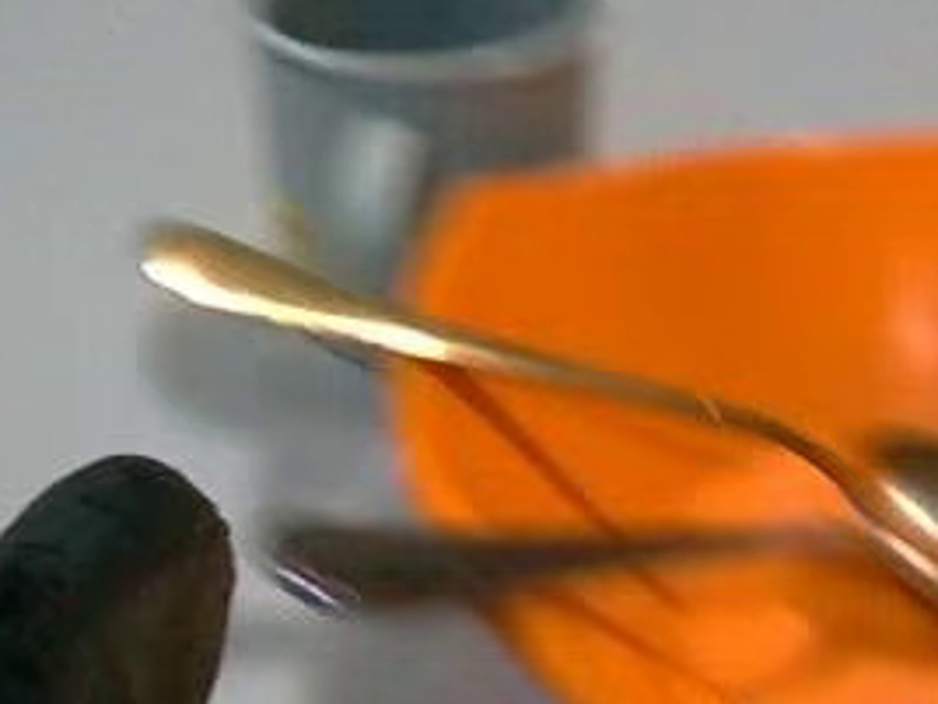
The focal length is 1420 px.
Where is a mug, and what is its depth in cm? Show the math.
Position in the image: (418, 96)
Edges: (270, 132), (589, 89)
Span in the image = √((589 - 270)² + (132 - 89)²) = 322 px
Real span ≈ 6.9 cm
Distance = focal length × real span / span in the image = 1420 × 6.9 / 322 = 30.4 cm
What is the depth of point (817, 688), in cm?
25.1
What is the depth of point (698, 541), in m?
0.23
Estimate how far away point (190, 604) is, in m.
0.09
